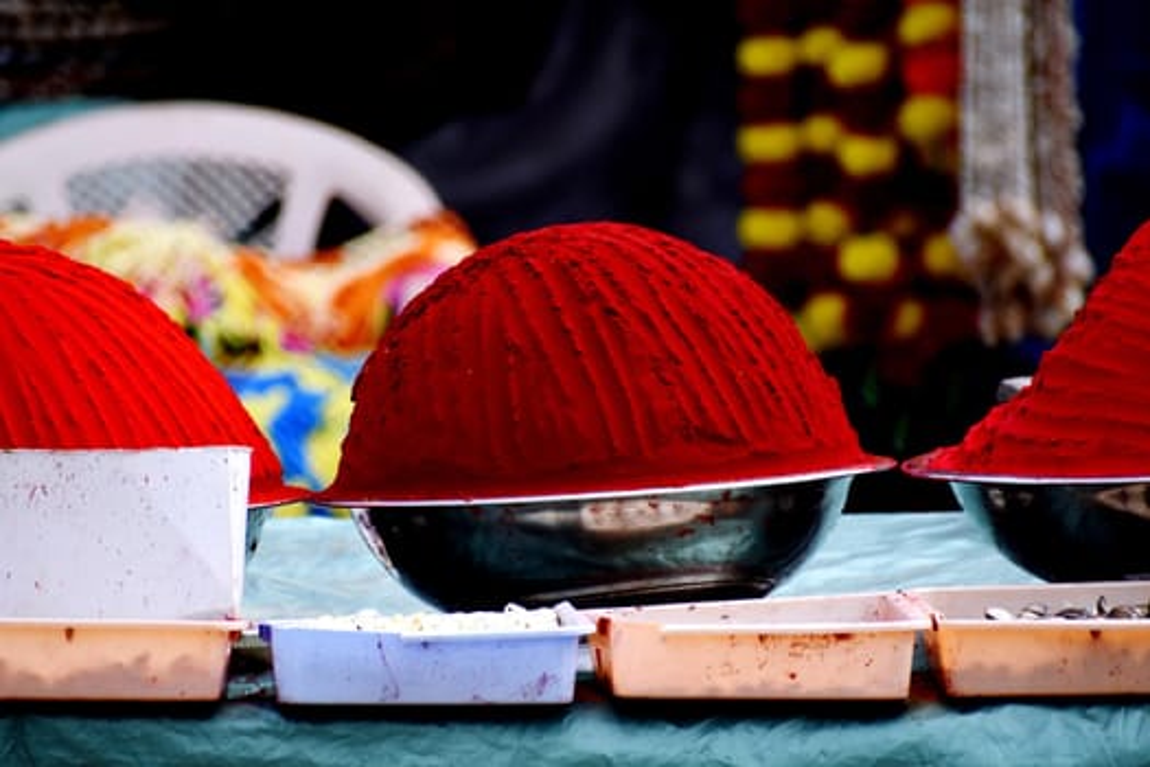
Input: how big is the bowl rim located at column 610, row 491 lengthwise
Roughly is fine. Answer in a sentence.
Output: The maximum extent of the bowl rim located at column 610, row 491 is roughly 0.4 meters.
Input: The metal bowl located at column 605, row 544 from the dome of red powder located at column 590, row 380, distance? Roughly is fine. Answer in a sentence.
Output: Measured in 3D, the distance from the metal bowl located at column 605, row 544 to the dome of red powder located at column 590, row 380 is 0.1 meters.
